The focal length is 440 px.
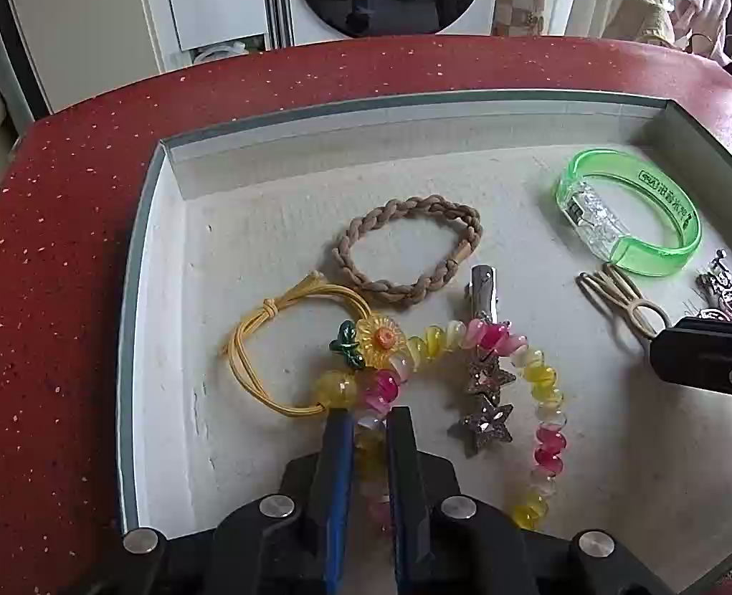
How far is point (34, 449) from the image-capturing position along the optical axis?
0.126 metres

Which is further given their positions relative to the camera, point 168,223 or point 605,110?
point 605,110

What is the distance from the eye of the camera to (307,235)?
0.178 meters

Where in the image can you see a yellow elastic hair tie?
(259, 348)

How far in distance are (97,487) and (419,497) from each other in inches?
4.47

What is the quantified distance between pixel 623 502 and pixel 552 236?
110 mm

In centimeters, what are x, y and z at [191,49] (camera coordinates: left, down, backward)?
(45.3, -64.4, -95.1)

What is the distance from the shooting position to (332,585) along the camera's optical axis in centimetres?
6.3

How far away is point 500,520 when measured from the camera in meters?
0.069

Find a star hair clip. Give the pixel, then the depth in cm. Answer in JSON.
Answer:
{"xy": [485, 391], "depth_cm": 12.7}

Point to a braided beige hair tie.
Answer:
[409, 254]

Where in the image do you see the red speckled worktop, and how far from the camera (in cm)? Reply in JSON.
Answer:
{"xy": [7, 262], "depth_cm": 18.3}

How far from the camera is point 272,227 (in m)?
0.181

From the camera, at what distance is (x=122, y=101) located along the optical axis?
0.897 ft

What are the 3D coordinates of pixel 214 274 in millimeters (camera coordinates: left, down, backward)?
(60, -9, -167)

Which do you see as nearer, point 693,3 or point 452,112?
point 452,112

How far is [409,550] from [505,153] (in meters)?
0.196

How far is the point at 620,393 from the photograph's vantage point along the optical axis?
132 mm

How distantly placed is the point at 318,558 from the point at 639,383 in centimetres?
12.6

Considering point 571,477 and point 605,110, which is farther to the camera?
point 605,110

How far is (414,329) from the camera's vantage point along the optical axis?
5.87 inches
